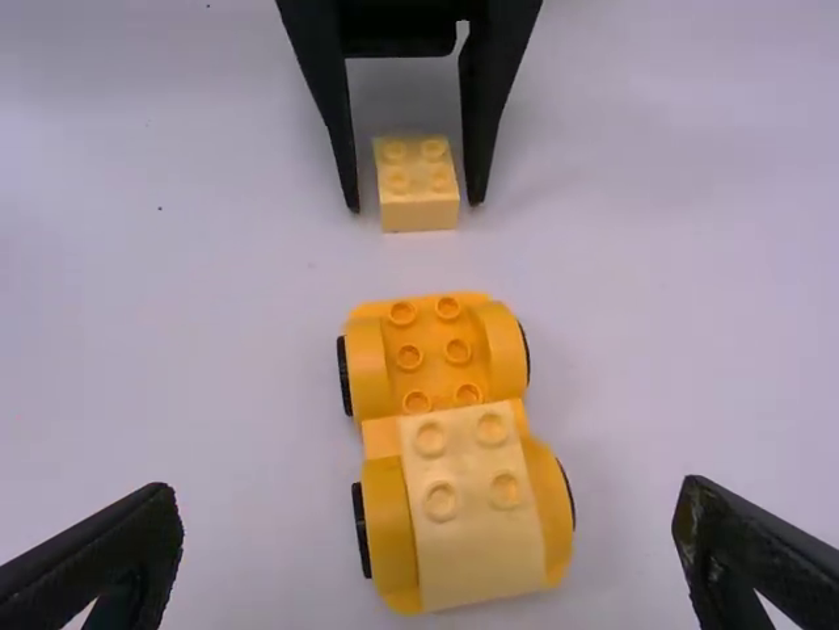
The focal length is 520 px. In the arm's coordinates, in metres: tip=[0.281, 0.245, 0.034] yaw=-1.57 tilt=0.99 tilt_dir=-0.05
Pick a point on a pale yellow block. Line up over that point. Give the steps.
Pale yellow block: pixel (414, 167)
Going straight down, the gripper lands at: (415, 537)
Offset right in the image ~ 0.000 m
Offset up in the image ~ 0.142 m
Image right, in the arm's axes = (cos(yaw), sin(yaw)) = (cos(-1.57), sin(-1.57)) = (0.001, -1.000)
Image up, in the arm's axes = (-sin(yaw), cos(yaw)) = (1.000, 0.001)
Move = offset right * image right + offset up * image up = 0.000 * (0.001, -1.000) + 0.142 * (1.000, 0.001) = (0.142, 0.000) m
Target = tip + move = (0.281, 0.245) + (0.142, 0.000) = (0.423, 0.245) m
Length of the move = sqrt(0.142**2 + 0.000**2) = 0.142 m
Lined up before moving (within 0.02 m)? 0.142 >= 0.02, so no
